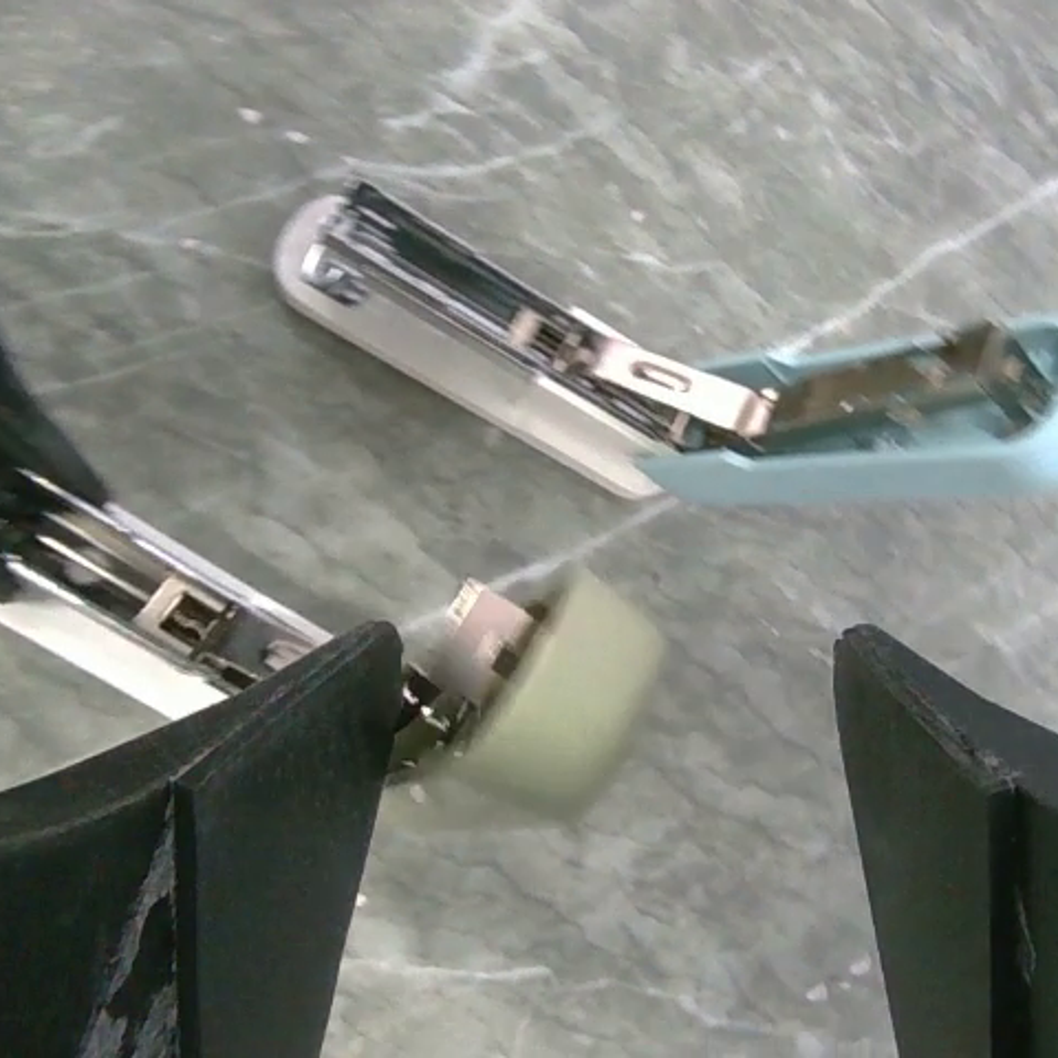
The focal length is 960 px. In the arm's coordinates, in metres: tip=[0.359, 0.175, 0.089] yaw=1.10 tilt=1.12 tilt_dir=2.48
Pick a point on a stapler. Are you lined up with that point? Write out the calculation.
Stapler: pixel (959, 413)
Going straight down, the gripper lands at: (505, 673)
Offset right in the picture ≈ 0.055 m
Offset up in the picture ≈ 0.039 m
Picture right, in the arm's axes = (cos(yaw), sin(yaw)) = (cos(1.10), sin(1.10)) = (0.454, 0.891)
Picture up, in the arm's axes = (-sin(yaw), cos(yaw)) = (-0.891, 0.454)
Move = offset right * picture right + offset up * picture up = 0.055 * (0.454, 0.891) + 0.039 * (-0.891, 0.454) = (-0.010, 0.067) m
New position = tip + move = (0.359, 0.175) + (-0.010, 0.067) = (0.349, 0.242) m
Length of the move = sqrt((-0.010)^2 + 0.067^2) = 0.068 m
Lined up (within 0.02 m)? 0.068 >= 0.02, so no
